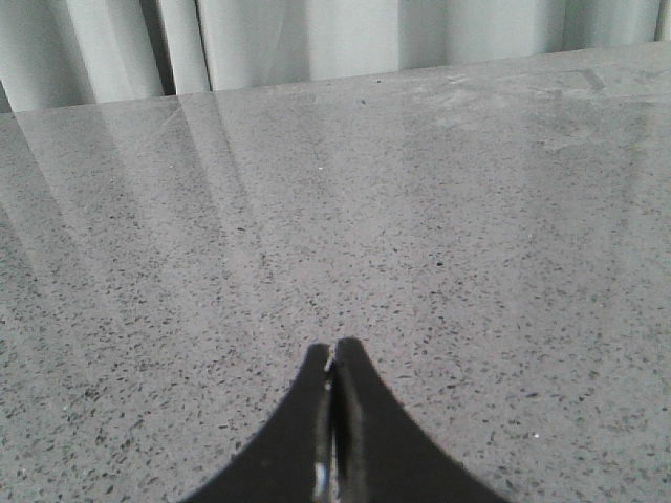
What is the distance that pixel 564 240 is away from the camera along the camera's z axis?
10.60 inches

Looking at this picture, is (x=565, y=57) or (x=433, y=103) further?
(x=565, y=57)

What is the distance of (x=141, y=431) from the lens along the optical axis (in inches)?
7.58

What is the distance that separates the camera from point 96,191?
399 millimetres

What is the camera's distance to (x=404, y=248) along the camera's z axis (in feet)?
0.92

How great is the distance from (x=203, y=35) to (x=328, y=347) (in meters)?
0.50

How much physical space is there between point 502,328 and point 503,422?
0.05 meters

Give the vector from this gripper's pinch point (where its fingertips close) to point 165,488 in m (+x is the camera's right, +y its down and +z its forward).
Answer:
(-0.058, 0.050, 0.054)

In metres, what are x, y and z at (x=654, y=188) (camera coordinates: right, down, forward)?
(0.189, -0.030, 0.305)

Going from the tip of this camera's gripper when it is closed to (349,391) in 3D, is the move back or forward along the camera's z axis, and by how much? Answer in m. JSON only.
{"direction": "back", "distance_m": 0.027}

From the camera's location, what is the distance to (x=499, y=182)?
33.5 centimetres

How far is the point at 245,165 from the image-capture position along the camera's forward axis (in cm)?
41.4

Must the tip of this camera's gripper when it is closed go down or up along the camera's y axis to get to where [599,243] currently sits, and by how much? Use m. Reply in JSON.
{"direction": "up", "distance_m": 0.030}

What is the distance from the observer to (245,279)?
0.27m

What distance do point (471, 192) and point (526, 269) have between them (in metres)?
0.09

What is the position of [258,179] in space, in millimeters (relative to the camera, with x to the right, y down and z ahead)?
(-55, -44, 384)

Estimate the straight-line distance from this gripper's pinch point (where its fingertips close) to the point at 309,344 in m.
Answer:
0.11

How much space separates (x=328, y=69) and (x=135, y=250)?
396 millimetres

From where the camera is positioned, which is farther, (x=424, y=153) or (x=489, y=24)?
(x=489, y=24)

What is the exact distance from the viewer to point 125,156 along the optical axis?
462 mm

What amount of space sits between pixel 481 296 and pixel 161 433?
14.6 cm

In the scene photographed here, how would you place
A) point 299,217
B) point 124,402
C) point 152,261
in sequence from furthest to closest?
point 299,217 > point 152,261 > point 124,402

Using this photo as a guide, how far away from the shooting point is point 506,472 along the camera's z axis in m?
0.16

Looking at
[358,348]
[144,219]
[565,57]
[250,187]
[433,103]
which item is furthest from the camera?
[565,57]

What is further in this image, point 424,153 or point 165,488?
point 424,153

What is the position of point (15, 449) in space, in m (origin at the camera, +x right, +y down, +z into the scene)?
(-0.117, 0.077, 0.192)

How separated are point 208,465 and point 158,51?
56.4 centimetres
